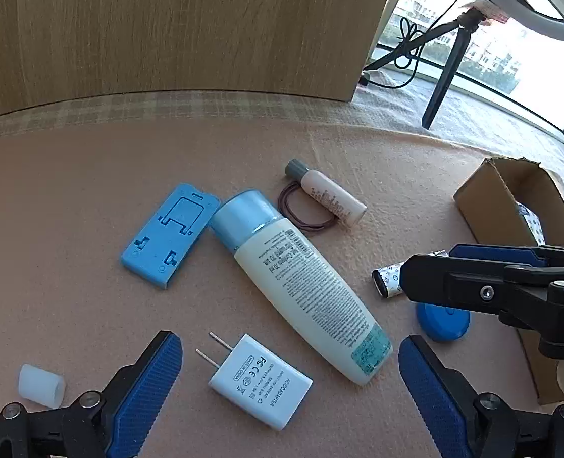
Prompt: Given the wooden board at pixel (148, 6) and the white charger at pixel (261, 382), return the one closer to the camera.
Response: The white charger, I think.

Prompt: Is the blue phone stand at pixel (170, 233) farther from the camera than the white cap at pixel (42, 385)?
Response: Yep.

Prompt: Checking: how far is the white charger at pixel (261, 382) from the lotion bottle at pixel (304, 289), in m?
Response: Around 0.059 meters, point to point.

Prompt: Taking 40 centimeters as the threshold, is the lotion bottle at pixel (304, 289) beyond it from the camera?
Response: Nope.

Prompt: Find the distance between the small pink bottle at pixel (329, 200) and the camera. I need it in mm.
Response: About 232 millimeters.

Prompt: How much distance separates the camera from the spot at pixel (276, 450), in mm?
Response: Somewhere near 145 millimeters.

